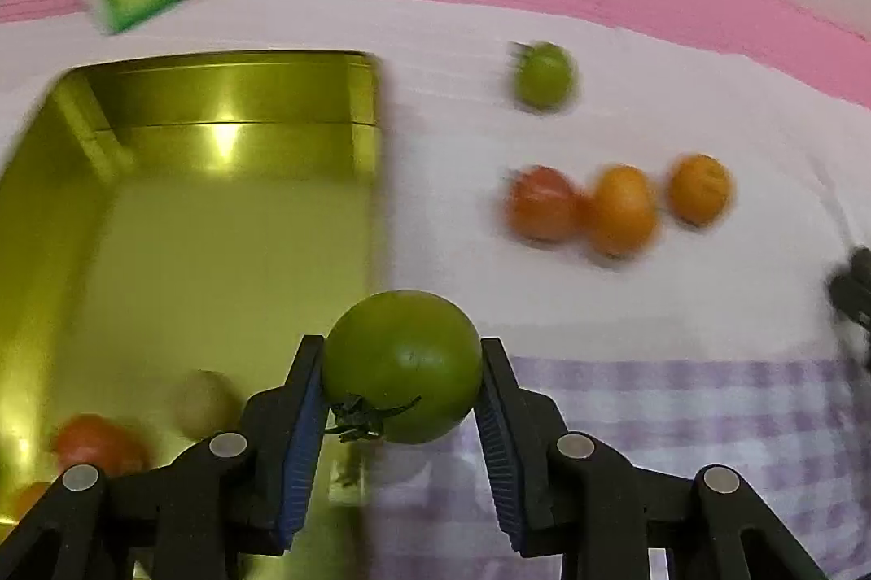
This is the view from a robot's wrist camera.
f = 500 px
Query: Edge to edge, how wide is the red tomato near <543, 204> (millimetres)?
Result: 33 mm
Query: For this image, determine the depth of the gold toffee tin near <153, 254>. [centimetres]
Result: 20.4 cm
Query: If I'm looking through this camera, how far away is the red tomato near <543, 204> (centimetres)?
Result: 20.0 cm
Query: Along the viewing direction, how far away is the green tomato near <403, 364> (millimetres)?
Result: 99 mm
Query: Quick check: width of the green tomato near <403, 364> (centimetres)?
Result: 3.5 cm
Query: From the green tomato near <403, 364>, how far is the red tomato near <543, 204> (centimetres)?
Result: 12.2 cm
